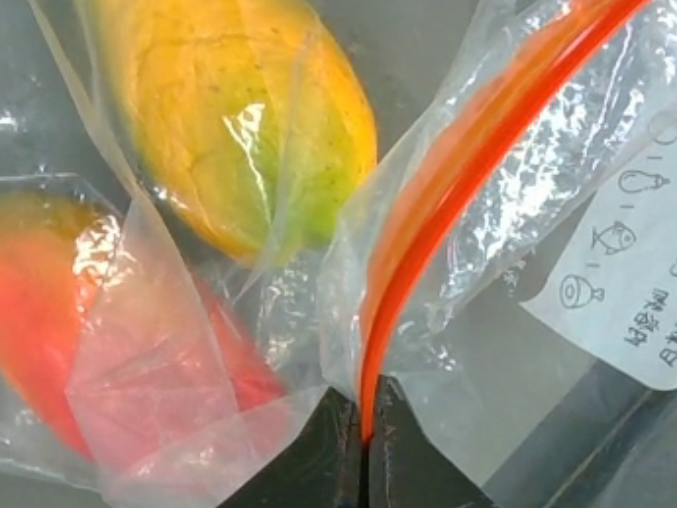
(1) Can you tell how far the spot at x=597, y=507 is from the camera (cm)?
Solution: 29.6 centimetres
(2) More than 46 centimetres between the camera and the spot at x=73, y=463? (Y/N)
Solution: N
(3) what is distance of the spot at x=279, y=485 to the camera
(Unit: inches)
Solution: 3.7 inches
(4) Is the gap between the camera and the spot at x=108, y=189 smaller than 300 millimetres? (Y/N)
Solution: Y
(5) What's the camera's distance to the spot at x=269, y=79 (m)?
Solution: 0.211 metres
